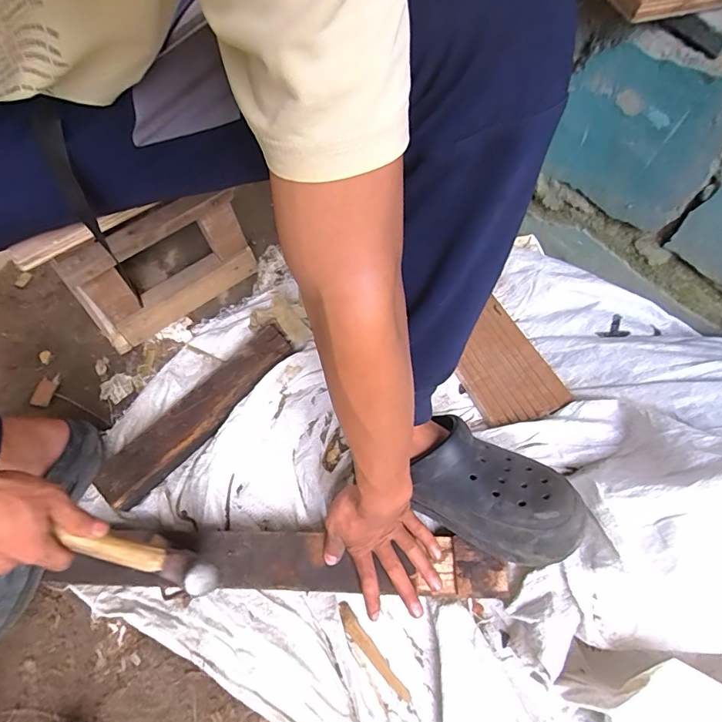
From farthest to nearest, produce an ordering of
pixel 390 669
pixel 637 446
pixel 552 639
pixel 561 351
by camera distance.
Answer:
1. pixel 561 351
2. pixel 637 446
3. pixel 390 669
4. pixel 552 639

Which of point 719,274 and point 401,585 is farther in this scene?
point 719,274

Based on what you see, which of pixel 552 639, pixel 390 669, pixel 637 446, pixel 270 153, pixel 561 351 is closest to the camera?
pixel 270 153

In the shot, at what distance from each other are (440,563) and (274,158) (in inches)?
17.82

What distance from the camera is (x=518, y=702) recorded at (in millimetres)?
461

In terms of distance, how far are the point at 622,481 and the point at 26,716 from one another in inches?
27.85

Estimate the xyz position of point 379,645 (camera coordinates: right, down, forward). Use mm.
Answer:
(19, 312, 504)

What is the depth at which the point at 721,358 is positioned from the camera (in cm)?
54.4

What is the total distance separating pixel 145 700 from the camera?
506 millimetres

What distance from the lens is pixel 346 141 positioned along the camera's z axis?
0.22 meters

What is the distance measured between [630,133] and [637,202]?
88 millimetres

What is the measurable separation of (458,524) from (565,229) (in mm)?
477

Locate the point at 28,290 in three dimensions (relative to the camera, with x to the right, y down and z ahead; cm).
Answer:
(-58.6, -12.4, 77.5)

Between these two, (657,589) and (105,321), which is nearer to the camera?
(657,589)

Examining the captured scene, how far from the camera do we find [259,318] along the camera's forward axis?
69.7cm

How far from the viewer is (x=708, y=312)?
0.60 metres

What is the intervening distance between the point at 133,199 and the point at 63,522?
29.6 cm

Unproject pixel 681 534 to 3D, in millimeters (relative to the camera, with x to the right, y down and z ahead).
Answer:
(320, 173, 461)

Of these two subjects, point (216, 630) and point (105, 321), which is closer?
point (216, 630)

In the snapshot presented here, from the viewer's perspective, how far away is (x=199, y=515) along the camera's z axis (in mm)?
589

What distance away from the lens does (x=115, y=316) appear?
66.8 cm

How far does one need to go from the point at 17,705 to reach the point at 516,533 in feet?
1.92

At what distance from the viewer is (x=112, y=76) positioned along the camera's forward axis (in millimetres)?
253
